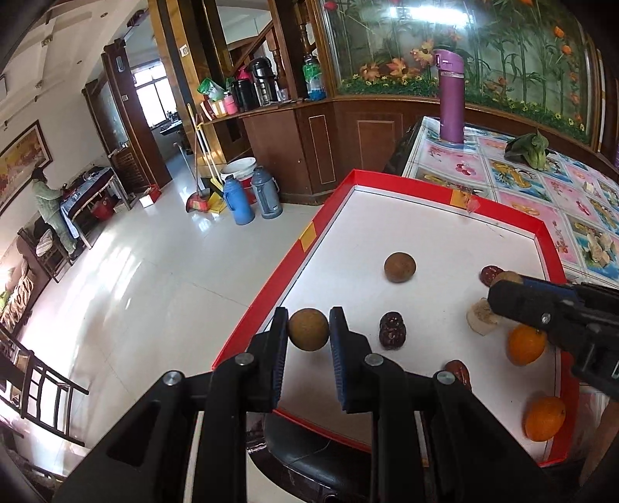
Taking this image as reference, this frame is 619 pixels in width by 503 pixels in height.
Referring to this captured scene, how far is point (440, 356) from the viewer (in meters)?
0.14

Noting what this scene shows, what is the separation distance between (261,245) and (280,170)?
54.6 cm

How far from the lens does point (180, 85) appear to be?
1.40 m

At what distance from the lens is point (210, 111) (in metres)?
1.47

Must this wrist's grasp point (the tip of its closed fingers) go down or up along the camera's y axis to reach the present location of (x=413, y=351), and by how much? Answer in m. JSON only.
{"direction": "down", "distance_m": 0.031}

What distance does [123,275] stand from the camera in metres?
1.56

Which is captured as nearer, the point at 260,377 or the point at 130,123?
the point at 260,377

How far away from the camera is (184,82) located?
4.513 ft

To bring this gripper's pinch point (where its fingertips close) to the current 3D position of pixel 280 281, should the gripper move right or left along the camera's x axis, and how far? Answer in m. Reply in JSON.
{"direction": "left", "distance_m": 0.020}

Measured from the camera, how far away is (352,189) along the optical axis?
0.925ft

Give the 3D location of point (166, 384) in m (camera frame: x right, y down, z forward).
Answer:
(-0.047, 0.044, 0.061)

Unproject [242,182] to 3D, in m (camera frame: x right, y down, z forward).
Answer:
(-0.465, -0.523, 1.616)

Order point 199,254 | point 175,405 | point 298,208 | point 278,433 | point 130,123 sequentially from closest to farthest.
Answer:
1. point 175,405
2. point 278,433
3. point 199,254
4. point 298,208
5. point 130,123

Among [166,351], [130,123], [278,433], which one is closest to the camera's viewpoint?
[278,433]

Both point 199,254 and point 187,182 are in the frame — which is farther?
point 187,182

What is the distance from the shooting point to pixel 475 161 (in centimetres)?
35.2

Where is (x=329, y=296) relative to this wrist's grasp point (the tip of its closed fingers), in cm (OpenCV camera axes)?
(1.8, -0.2, 5.7)

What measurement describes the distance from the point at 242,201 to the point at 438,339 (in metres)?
1.59

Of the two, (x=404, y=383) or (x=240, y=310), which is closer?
(x=404, y=383)

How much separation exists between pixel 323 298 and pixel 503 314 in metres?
0.13

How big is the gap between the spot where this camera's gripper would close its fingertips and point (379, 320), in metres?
0.07

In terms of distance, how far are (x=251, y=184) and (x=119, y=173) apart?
10.383 ft

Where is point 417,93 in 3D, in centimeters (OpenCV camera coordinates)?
(61.7, -90.2, 100.0)

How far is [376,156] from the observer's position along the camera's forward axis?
4.471 feet

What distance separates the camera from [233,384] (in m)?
0.07

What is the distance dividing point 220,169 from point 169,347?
1438 millimetres

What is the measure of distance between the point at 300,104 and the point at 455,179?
1.21 metres
